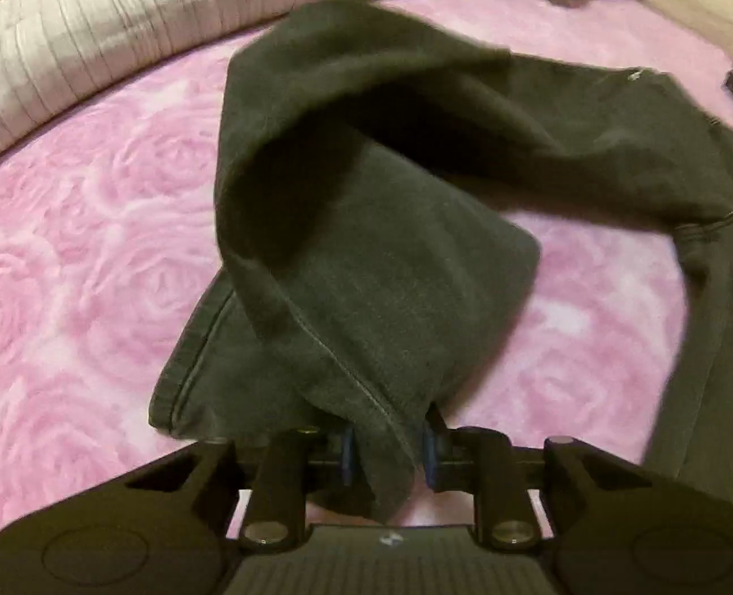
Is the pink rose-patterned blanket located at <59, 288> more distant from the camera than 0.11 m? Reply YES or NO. YES
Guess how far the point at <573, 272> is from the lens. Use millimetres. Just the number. 206
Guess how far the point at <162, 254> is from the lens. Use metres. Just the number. 0.221
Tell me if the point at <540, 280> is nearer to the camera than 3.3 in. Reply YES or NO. NO
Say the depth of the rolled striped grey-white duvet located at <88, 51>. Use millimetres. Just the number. 288
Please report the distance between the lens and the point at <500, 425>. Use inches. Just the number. 6.5
